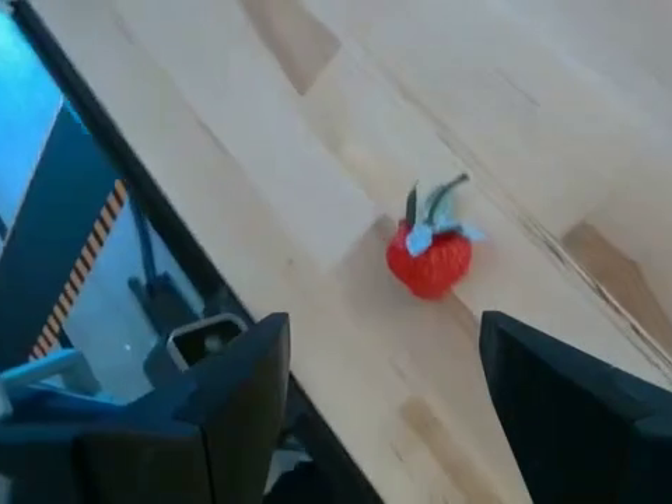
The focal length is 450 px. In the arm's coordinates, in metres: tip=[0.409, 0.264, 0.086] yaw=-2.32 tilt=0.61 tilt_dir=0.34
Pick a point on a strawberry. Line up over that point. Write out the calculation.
Strawberry: pixel (430, 258)
Where the gripper would land: (491, 280)
Error right in the picture ≈ -0.016 m
Error up in the picture ≈ 0.011 m
Picture right, in the arm's axes = (cos(yaw), sin(yaw)) = (cos(-2.32), sin(-2.32)) = (-0.681, -0.732)
Picture up, in the arm's axes = (-sin(yaw), cos(yaw)) = (0.732, -0.681)
Move = error right × picture right + error up × picture up = -0.016 × (-0.681, -0.732) + 0.011 × (0.732, -0.681) = (0.019, 0.004) m
New position = tip + move = (0.409, 0.264) + (0.019, 0.004) = (0.428, 0.268) m
Length of the move = √(0.019² + 0.004²) = 0.019 m
Already lined up (within 0.02 m)? 0.019 < 0.02, so yes
